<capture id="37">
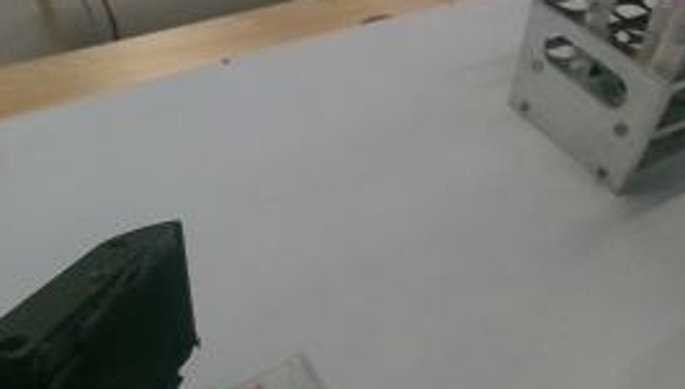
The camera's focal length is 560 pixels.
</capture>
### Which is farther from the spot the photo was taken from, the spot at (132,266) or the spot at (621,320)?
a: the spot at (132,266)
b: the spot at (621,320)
b

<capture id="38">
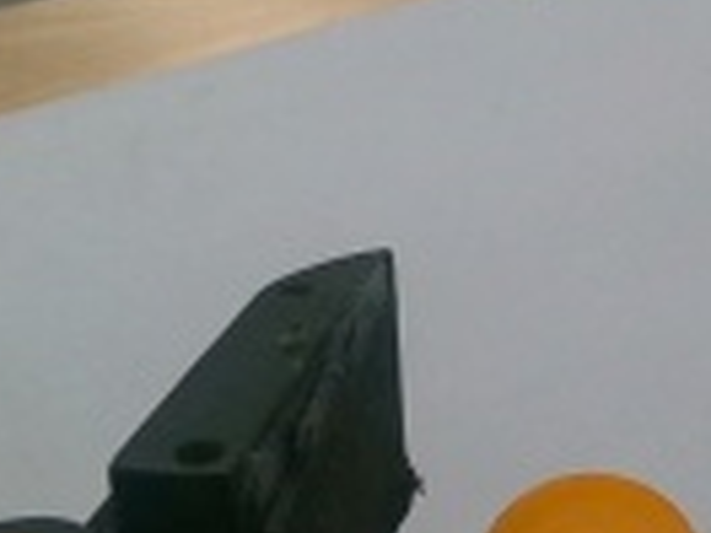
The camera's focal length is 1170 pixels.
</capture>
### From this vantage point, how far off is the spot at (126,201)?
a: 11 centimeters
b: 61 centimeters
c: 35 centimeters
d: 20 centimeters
c

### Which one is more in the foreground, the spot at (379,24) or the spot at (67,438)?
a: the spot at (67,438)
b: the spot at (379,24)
a

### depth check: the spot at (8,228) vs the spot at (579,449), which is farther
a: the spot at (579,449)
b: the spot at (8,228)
b

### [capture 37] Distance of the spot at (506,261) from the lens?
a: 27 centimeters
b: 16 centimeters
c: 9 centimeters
a

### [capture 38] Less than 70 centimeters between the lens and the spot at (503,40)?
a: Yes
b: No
a

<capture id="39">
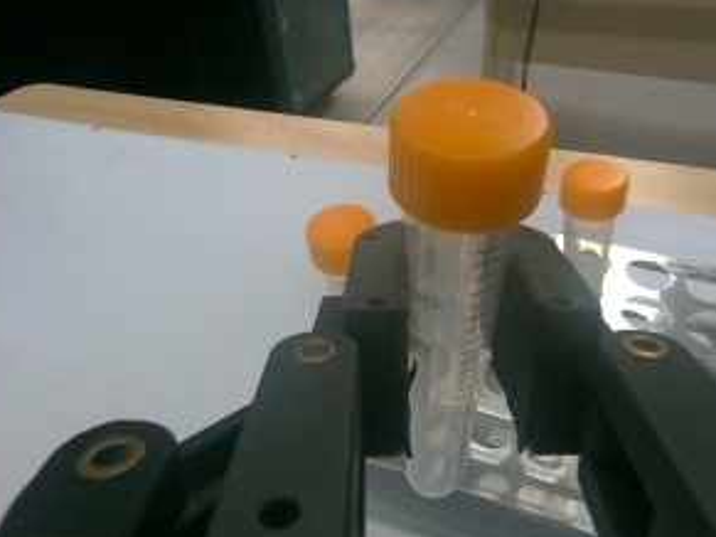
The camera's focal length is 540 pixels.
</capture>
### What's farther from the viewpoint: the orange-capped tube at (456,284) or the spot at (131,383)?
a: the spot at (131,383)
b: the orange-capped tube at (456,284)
a

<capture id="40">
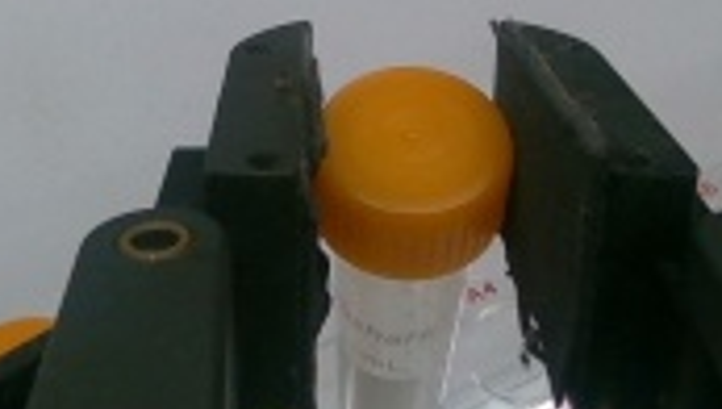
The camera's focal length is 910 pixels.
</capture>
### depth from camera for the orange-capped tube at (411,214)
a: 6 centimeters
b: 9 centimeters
b

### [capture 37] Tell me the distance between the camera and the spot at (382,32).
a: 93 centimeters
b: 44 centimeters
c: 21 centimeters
b

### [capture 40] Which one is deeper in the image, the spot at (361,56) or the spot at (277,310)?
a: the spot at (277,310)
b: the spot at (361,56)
b

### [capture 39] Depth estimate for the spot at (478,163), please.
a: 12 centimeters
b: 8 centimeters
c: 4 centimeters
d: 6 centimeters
d

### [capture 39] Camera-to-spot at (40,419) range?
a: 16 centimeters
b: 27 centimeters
b

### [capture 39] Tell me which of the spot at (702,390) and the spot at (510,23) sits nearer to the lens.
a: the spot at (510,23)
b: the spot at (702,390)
b

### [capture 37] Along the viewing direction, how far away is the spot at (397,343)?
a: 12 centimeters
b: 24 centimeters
b

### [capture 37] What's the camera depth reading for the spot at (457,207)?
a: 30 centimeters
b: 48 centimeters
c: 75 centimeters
a

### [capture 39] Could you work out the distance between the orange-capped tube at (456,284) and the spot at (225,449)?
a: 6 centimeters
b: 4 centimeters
b

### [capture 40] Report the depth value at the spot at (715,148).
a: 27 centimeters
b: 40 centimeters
a

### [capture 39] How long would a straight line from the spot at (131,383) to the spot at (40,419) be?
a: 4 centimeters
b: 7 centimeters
a

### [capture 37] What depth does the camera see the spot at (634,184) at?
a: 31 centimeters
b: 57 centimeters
a

